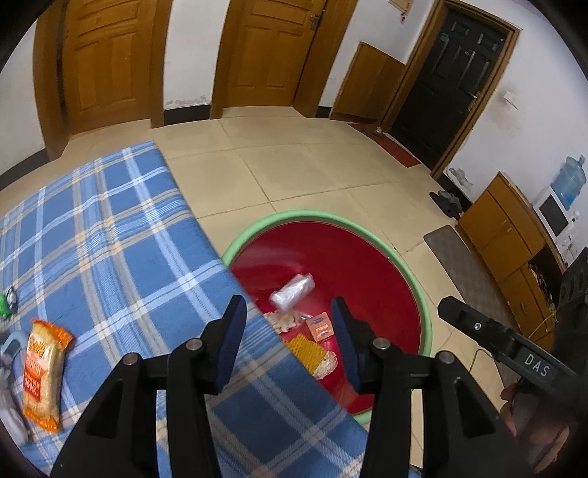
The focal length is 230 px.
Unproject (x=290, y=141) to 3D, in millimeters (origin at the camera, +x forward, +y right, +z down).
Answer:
(1478, -7, -712)

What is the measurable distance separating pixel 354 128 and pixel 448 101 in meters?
1.118

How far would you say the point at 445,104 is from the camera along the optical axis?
1.584 meters

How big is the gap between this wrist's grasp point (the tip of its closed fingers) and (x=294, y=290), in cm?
22.7

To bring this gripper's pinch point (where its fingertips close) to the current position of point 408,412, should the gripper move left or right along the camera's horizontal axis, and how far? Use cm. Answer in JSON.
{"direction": "right", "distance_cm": 3.2}

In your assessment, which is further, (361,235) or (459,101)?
(459,101)

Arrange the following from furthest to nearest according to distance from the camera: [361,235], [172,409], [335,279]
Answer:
[335,279] > [361,235] > [172,409]

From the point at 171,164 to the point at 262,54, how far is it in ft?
4.049

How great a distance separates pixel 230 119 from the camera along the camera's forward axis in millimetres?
1503

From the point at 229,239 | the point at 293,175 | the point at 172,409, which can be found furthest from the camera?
the point at 293,175

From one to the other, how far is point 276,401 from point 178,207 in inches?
7.66

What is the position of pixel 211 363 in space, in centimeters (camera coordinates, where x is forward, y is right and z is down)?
(6.8, -2.8, 4.3)

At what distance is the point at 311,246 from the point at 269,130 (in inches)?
58.06

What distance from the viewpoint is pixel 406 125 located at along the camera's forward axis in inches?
82.47

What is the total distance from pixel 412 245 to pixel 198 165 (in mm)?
1256

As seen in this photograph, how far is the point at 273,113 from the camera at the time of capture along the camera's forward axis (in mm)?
1739

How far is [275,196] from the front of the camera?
1.085 m

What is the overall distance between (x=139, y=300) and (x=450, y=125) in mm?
2588

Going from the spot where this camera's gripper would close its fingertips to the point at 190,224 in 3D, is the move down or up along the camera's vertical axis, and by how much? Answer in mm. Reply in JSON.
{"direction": "up", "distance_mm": 52}

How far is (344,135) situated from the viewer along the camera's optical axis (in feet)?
5.980

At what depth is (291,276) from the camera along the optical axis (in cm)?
36.7

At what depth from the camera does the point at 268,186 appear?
3.664 feet

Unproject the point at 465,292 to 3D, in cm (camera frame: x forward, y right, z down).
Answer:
(103.2, 103.5, 29.2)

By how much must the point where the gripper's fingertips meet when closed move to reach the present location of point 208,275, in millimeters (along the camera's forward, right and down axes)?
(42, -67, -8)

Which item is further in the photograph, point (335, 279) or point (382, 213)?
point (382, 213)

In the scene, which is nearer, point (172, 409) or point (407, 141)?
point (172, 409)

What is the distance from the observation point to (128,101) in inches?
43.11
